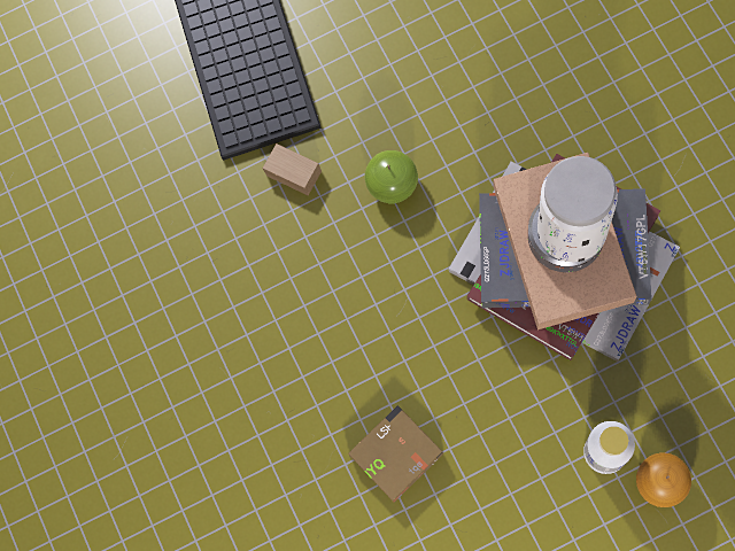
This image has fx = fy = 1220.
(1) How far does the jar near column 577, row 208 lie from the point of view of this shot?
Solution: 1.20 metres
(2) How far does the point at column 244, row 72 lie from the point of view of this shot?
Solution: 1.55 metres
(3) How far does the box near column 395, row 454 lie from the point of view of this shot?
Solution: 1.39 metres
(4) How far does the block near column 292, row 169 lie from the point of view of this shot?
Solution: 1.49 metres
(5) How far does the bottle near column 609, row 447 lie from the point of view of this shot?
Solution: 1.30 metres
(6) How far does the point at column 87, row 290 lie from the point of view of this shot?
Solution: 1.51 metres
(7) Is the separation between the point at column 534, row 222 and the camera under 2 metres?
Solution: yes
(8) Find the depth of the point at column 403, row 48.
Solution: 1.55 metres
